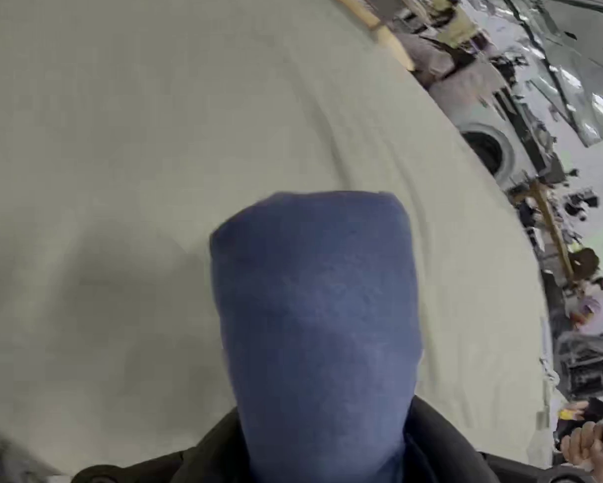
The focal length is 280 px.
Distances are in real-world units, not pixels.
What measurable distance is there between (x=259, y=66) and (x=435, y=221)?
1.253 ft

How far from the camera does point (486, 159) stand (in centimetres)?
129.0

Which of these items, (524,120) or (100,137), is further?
(524,120)

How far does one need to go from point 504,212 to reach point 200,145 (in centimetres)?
114.6

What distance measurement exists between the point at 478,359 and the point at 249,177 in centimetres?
48.4

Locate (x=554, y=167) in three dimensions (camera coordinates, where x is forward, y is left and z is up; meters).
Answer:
(1.423, -1.779, 0.564)

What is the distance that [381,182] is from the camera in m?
0.395

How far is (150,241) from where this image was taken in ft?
0.612

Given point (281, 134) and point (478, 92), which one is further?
point (478, 92)

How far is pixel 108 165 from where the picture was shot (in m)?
0.180

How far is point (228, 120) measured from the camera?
0.866ft

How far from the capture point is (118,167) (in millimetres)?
185

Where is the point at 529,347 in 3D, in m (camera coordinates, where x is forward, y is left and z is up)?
(0.655, -0.722, -0.336)

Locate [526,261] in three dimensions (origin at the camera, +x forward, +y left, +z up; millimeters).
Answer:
(953, -963, -78)

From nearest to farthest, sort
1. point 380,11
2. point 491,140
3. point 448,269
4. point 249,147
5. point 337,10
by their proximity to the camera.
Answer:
point 249,147, point 448,269, point 337,10, point 380,11, point 491,140

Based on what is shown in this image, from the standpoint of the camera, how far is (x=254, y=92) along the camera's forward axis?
0.299m

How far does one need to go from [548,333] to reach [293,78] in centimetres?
145.2

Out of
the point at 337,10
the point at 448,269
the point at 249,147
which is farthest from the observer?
the point at 337,10

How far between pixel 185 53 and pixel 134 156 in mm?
154

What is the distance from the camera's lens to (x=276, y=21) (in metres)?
0.394

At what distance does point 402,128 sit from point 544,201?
140.5 cm

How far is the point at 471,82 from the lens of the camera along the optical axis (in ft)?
3.813

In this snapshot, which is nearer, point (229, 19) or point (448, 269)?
point (229, 19)
